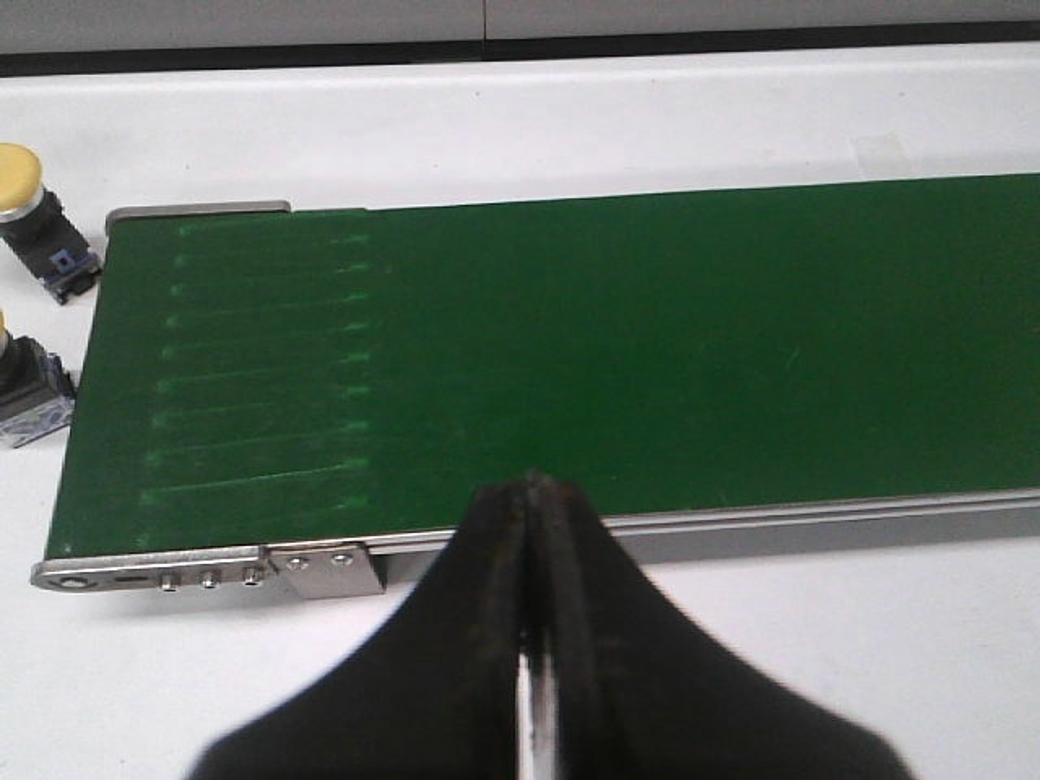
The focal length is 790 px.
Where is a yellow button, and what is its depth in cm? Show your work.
Pixel: (20, 166)
Endpoints: (21, 147), (21, 207)
Size in the image = 207 - 147 = 60 px
True size ≈ 2.8 cm
Depth = focal length × true size / size in the image = 790 × 2.8 / 60 = 36.9 cm
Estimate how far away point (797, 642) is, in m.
0.337
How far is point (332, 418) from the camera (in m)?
0.306
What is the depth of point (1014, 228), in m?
0.357
